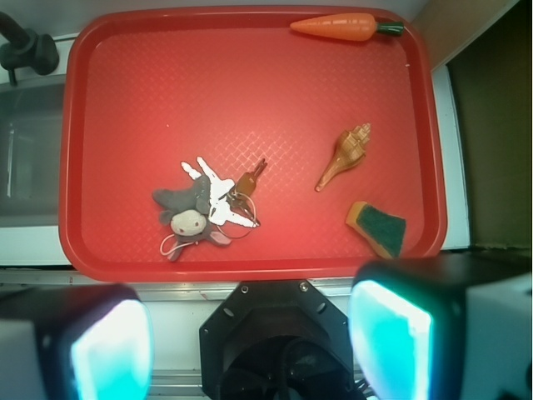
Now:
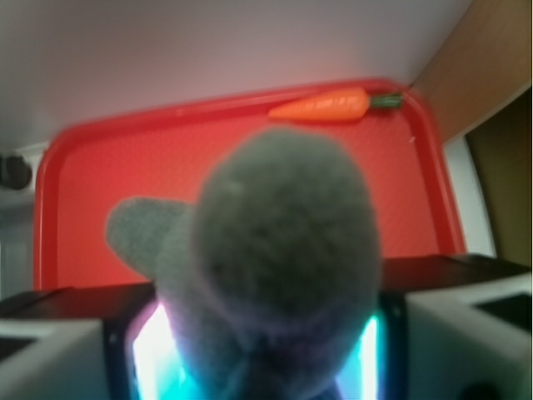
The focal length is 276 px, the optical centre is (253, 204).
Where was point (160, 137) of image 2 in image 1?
[189, 35]
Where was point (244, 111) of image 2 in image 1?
[268, 19]
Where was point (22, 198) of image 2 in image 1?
[48, 82]
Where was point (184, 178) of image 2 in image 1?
[209, 72]
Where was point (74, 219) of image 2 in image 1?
[103, 100]
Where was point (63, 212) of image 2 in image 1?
[92, 94]
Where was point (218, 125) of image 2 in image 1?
[243, 30]
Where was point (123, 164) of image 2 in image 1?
[153, 55]
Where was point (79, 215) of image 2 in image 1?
[108, 97]
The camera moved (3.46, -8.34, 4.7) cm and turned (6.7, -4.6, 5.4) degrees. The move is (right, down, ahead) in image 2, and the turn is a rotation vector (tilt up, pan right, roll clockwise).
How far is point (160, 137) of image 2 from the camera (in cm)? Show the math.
Same point in image 1: (189, 35)
Lens distortion: too large to triangulate
Depth ≈ 29.5 cm
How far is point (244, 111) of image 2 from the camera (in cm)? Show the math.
Same point in image 1: (268, 19)
Lens distortion: too large to triangulate
Depth ≈ 28.7 cm
